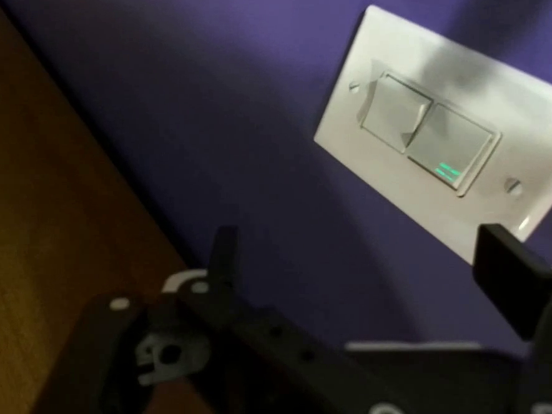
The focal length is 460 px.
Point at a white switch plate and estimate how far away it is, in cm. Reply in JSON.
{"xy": [551, 124], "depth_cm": 17.4}
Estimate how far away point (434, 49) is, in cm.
20.9
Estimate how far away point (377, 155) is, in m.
0.23
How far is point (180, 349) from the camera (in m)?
0.12
